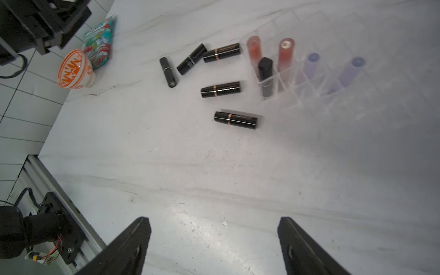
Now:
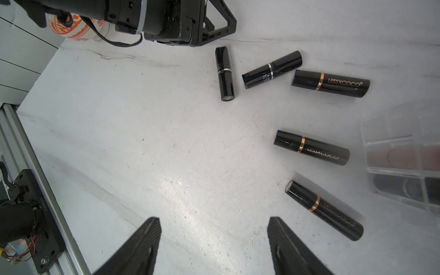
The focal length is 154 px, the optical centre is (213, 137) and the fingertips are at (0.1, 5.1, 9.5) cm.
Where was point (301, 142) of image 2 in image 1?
[213, 88]
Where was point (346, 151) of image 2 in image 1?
[238, 82]
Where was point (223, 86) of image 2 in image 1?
[167, 78]
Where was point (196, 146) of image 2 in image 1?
[161, 121]
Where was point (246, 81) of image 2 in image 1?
[179, 70]
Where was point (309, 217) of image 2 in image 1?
[232, 130]
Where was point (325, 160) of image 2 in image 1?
[231, 93]
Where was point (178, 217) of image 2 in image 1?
[159, 171]
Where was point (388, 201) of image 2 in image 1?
[271, 101]
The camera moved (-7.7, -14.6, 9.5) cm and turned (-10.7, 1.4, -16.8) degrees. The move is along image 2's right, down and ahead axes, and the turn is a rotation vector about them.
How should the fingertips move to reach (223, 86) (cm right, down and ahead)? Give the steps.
Same point in image 1: (167, 78)
Lens distortion: small
Corrected for the turn = (167, 78) rotated by (10.7, -1.4, 16.8) degrees = (184, 29)
Disparity in y = 29 - 86 = -57 px
Pixels from centre = 29 - 137 = -108 px
Depth = (focal length * move down - pixels from centre * move ahead) / disparity = (154 * (-14.6) - (-108) * 9.5) / (-57) = (-2248.4 - (-1026)) / (-57) = -1222.4 / (-57) = 21.4 cm
Right of the camera: about 1.3 cm
Down from the camera: about -6.6 cm
From the fingertips = (right, down, depth) - fingertips = (1.3, -6.6, 21.4) - (0.1, 5.1, 9.5) = (1.2, -11.7, 11.9) cm
Between the fingers? no
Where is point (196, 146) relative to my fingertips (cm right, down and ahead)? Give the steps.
Same point in image 1: (161, 121)
Lens distortion: small
Corrected for the turn = (161, 121) rotated by (10.7, -1.4, 16.8) degrees = (166, 75)
Disparity in y = 75 - 146 = -71 px
Pixels from centre = 75 - 137 = -62 px
Depth = (focal length * move down - pixels from centre * move ahead) / disparity = (154 * (-14.6) - (-62) * 9.5) / (-71) = (-2248.4 - (-589)) / (-71) = -1659.4 / (-71) = 23.4 cm
Right of the camera = (x - centre x) * depth / focal length = (196 - 213) * 23.4 / 154 = -2.6 cm
Down from the camera = (y - centre y) * depth / focal length = (146 - 137) * 23.4 / 154 = 1.4 cm
From the fingertips = (right, down, depth) - fingertips = (-2.6, 1.4, 23.4) - (0.1, 5.1, 9.5) = (-2.7, -3.7, 13.9) cm
Between the fingers? no
